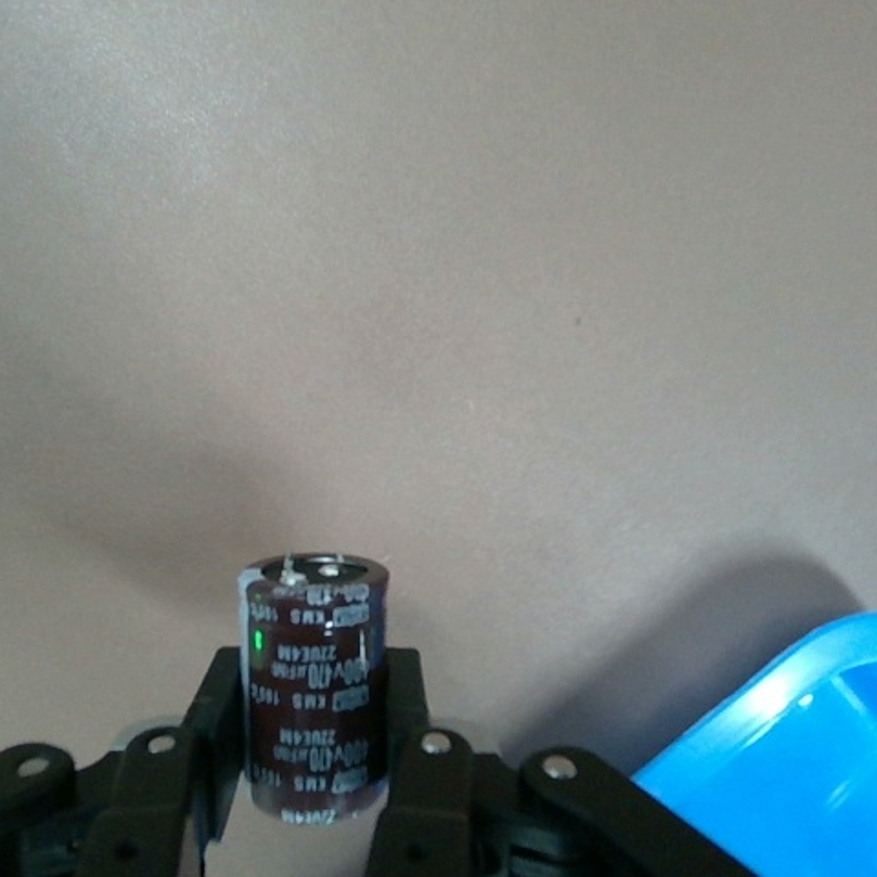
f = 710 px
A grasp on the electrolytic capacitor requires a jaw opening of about 2.6 cm.
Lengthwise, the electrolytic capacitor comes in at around 5.0 cm.
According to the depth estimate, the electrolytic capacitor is 12.6 cm from the camera.
